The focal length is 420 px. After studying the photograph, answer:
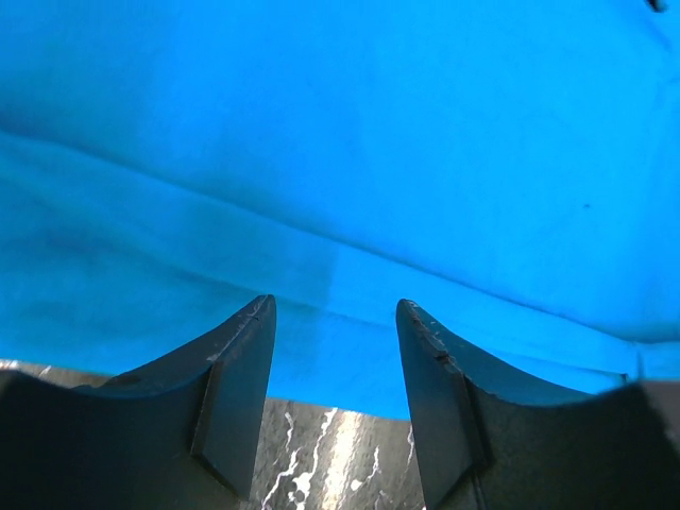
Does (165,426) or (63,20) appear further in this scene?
(63,20)

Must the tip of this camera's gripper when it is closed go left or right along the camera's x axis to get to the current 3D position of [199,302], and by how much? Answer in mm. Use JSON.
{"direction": "left", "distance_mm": 61}

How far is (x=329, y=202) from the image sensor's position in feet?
0.692

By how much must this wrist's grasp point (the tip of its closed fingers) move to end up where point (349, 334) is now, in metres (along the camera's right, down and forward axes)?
(0.006, 0.020, 0.066)

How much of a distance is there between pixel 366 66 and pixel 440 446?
0.193 metres

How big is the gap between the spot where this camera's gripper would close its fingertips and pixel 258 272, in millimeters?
60

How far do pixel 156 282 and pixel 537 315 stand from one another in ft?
0.756

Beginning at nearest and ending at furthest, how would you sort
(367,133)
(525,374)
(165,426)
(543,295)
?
(165,426)
(525,374)
(367,133)
(543,295)

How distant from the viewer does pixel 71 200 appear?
6.39 inches

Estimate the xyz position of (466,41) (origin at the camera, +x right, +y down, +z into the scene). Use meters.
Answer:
(0.075, -0.131, 0.247)

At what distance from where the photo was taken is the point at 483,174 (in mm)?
254

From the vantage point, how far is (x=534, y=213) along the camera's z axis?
0.273m

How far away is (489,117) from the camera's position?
0.255 m

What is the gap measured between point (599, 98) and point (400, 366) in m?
0.245

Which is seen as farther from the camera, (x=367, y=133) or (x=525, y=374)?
(x=367, y=133)

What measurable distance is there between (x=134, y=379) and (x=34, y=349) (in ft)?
0.385

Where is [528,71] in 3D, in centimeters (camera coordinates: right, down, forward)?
(12.2, -12.3, 26.9)

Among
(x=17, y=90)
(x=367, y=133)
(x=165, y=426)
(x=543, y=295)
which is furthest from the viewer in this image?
(x=543, y=295)

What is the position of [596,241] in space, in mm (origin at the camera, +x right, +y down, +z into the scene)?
(186, -13, 299)

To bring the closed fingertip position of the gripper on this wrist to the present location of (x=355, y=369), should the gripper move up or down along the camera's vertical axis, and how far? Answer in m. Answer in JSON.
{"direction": "down", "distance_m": 0.038}

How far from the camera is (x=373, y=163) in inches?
8.72

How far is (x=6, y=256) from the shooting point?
15.4cm

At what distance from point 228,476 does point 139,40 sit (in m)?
0.174

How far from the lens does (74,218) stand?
16.3 centimetres

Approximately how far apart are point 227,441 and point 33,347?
0.117 metres

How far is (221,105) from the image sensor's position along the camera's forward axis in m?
0.188

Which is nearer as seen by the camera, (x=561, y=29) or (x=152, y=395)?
(x=152, y=395)
